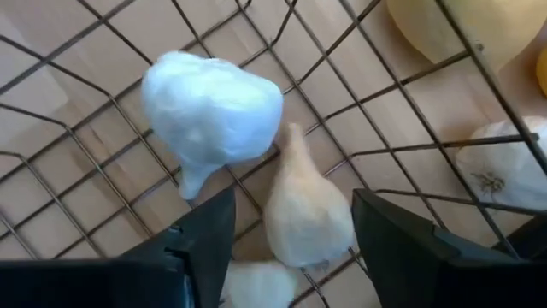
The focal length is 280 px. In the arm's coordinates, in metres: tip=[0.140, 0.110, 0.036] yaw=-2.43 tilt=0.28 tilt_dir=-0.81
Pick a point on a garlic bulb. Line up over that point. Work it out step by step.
Garlic bulb: pixel (210, 115)
Spot straight below the gripper: (296, 189)
Gap right in the image ≈ -0.032 m
Gap up in the image ≈ 0.032 m
Image right, in the arm's axes = (cos(yaw), sin(yaw)) = (cos(-2.43), sin(-2.43)) = (-0.757, -0.653)
Image up, in the arm's axes = (-sin(yaw), cos(yaw)) = (0.653, -0.757)
Move = gap right × image right + gap up × image up = -0.032 × (-0.757, -0.653) + 0.032 × (0.653, -0.757) = (0.045, -0.003) m
Target = tip + move = (0.140, 0.110) + (0.045, -0.003) = (0.185, 0.107) m
Distance to move = √(0.045² + (-0.003)²) = 0.045 m
Lined up already (within 0.02 m)? 0.045 ≥ 0.02, so no
